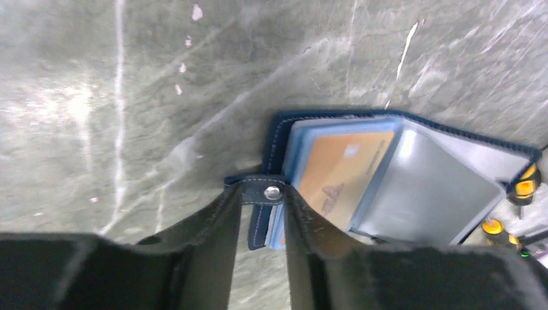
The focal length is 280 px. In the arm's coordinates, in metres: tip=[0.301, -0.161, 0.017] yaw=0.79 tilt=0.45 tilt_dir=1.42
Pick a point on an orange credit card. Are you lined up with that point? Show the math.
Orange credit card: pixel (347, 155)
Where the gripper would land: (261, 189)
Offset right in the picture ≈ 0.047 m
Offset up in the picture ≈ 0.013 m
Picture right, in the arm's axes = (cos(yaw), sin(yaw)) = (cos(0.79), sin(0.79)) = (0.704, 0.710)
Picture up, in the arm's axes = (-sin(yaw), cos(yaw)) = (-0.710, 0.704)
Move = offset right × picture right + offset up × picture up = 0.047 × (0.704, 0.710) + 0.013 × (-0.710, 0.704) = (0.024, 0.043) m
Goal = tip + move = (0.301, -0.161) + (0.024, 0.043) = (0.325, -0.118) m
Length of the move = √(0.024² + 0.043²) = 0.049 m
Lined up (within 0.02 m)? 0.049 ≥ 0.02, so no
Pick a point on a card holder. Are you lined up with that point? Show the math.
Card holder: pixel (470, 148)
Where the gripper would land: (261, 189)
Offset right in the picture ≈ 0.153 m
Offset up in the picture ≈ -0.006 m (as if seen from straight overhead; perspective puts the point's pixel above the landing spot)
Picture right, in the arm's axes = (cos(yaw), sin(yaw)) = (cos(0.79), sin(0.79)) = (0.704, 0.710)
Picture up, in the arm's axes = (-sin(yaw), cos(yaw)) = (-0.710, 0.704)
Move = offset right × picture right + offset up × picture up = 0.153 × (0.704, 0.710) + (-0.006) × (-0.710, 0.704) = (0.112, 0.104) m
Goal = tip + move = (0.301, -0.161) + (0.112, 0.104) = (0.413, -0.057) m
Length of the move = √(0.112² + 0.104²) = 0.153 m
Lined up (within 0.02 m)? 0.153 ≥ 0.02, so no
